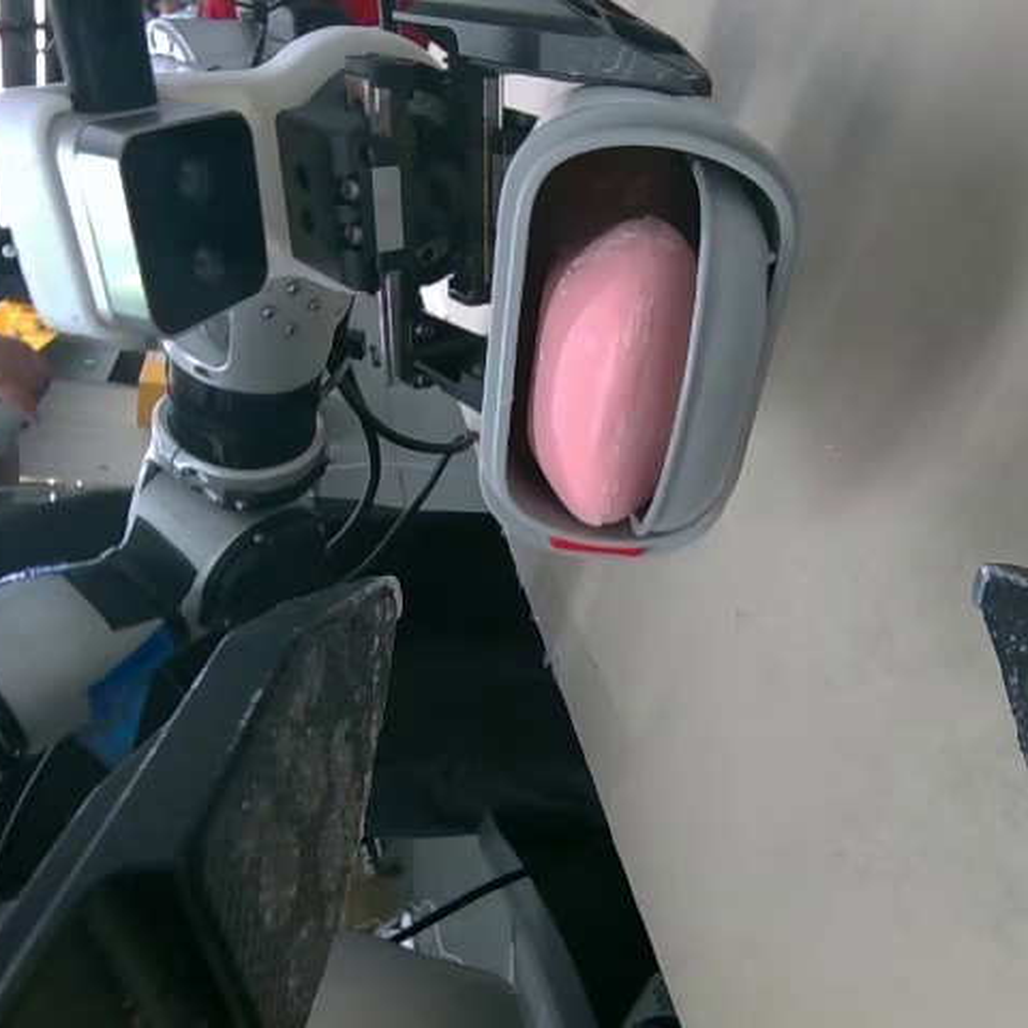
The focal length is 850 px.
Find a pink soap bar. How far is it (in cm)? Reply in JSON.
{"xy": [615, 315], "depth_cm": 11.6}
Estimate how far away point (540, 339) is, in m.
0.128
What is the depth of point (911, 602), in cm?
17.9
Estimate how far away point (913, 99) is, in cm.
17.6
